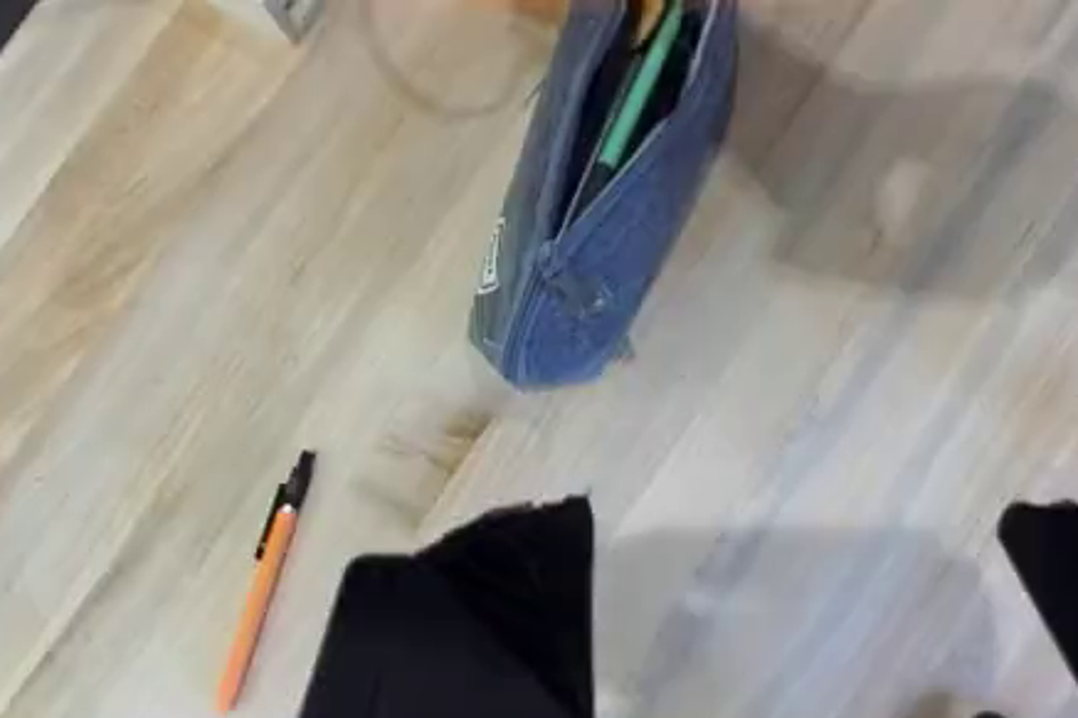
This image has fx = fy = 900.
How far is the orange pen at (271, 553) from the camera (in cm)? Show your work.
Real size ≈ 14.5 cm
Edges: (220, 708), (306, 449)
Size in the image = sqrt((306 - 220)^2 + (708 - 449)^2) = 273 px
Distance = focal length * real size / size in the image = 900 * 14.5 / 273 = 47.8 cm
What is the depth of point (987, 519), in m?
0.45
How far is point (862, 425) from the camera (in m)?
0.46
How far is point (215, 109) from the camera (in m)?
0.54
